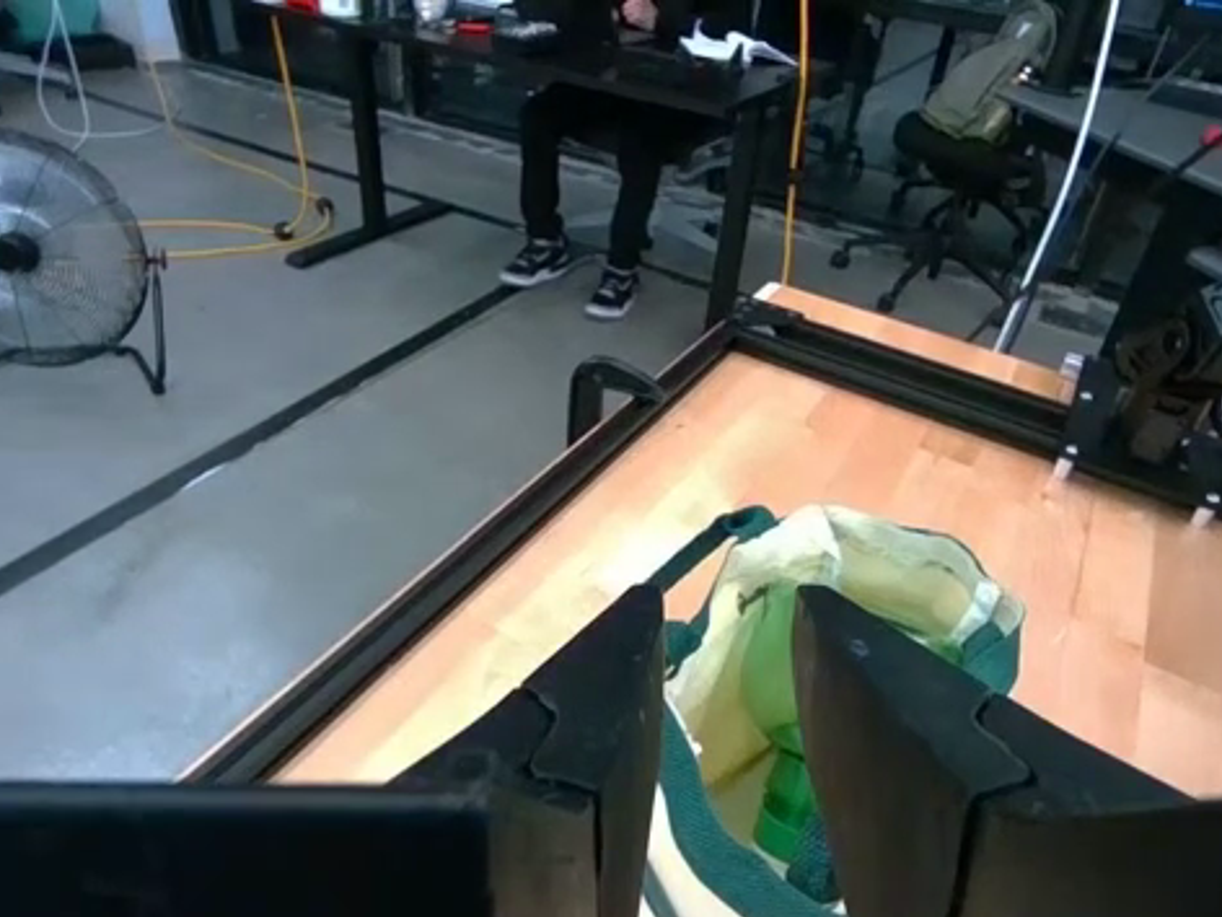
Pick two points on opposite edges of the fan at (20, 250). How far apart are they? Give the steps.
Actual span ≈ 53.7 cm
Edge pixels: (20, 133), (20, 361)
Apparent span = 361 - 133 = 228 px
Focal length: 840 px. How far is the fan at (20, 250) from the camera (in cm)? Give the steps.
Depth = focal length × actual span / apparent span = 840 × 53.7 / 228 = 197.8 cm
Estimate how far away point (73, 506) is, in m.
1.81
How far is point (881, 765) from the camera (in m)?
0.07
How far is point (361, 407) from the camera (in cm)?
221.3
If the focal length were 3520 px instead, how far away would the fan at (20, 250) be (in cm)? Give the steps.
Depth = focal length × actual span / apparent span = 3520 × 53.7 / 228 = 829.1 cm
